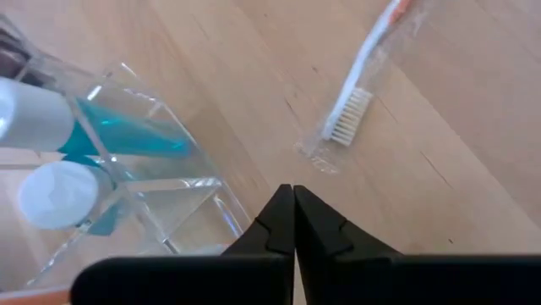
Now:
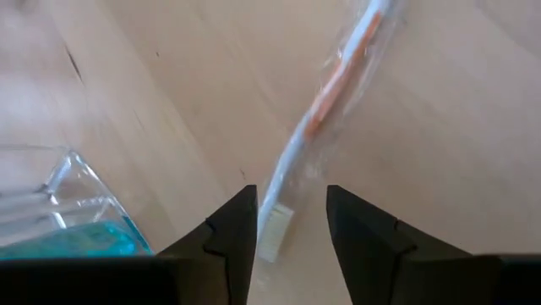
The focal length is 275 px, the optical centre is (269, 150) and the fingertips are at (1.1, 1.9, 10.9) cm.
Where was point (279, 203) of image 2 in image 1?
[357, 87]
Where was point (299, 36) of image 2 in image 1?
out of view
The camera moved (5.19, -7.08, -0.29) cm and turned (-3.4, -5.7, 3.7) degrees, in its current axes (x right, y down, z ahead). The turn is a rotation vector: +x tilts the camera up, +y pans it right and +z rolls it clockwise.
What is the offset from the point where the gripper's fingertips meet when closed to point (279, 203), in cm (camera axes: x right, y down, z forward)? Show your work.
Match in image 1: (357, 87)
Lens distortion: small
Corrected for the turn = (357, 87) rotated by (3.4, 5.7, -3.7) degrees = (385, 60)
Parallax in y = 60 − 203 = -143 px
Pixels from centre = 60 − 150 = -90 px
Depth = (focal length × move down − pixels from centre × move ahead) / parallax = (275 × (-7.08) − (-90) × (-0.29)) / (-143) = (-1947 − 26.1) / (-143) = -1973.1 / (-143) = 13.8 cm
Right of the camera = (x − centre x) × depth / focal length = (279 − 269) × 13.8 / 275 = 0.5 cm
Down from the camera = (y − centre y) × depth / focal length = (203 − 150) × 13.8 / 275 = 2.7 cm
Offset = (right, down, depth) − fingertips = (0.5, 2.7, 13.8) − (1.1, 1.9, 10.9) = (-0.6, 0.8, 2.9) cm
Between the fingers? no
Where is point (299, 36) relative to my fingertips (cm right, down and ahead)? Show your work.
Match in image 1: out of view, so can't triangulate
Depth ≈ 13.2 cm
Right of the camera = (x − centre x) × depth / focal length = (299 − 269) × 13.2 / 275 = 1.4 cm
Down from the camera = (y − centre y) × depth / focal length = (36 − 150) × 13.2 / 275 = -5.5 cm
Offset = (right, down, depth) − fingertips = (1.4, -5.5, 13.2) − (1.1, 1.9, 10.9) = (0.3, -7.4, 2.3) cm
Between the fingers? no
